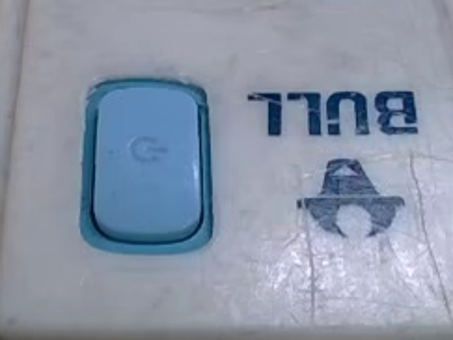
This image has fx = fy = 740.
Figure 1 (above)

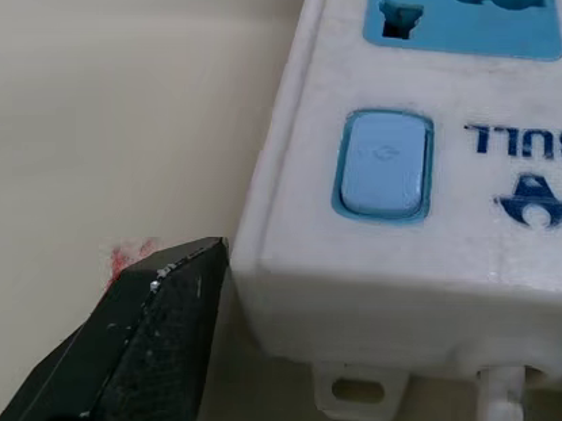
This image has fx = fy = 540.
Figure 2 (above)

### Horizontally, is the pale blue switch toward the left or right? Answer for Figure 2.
right

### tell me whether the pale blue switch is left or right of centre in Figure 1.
left

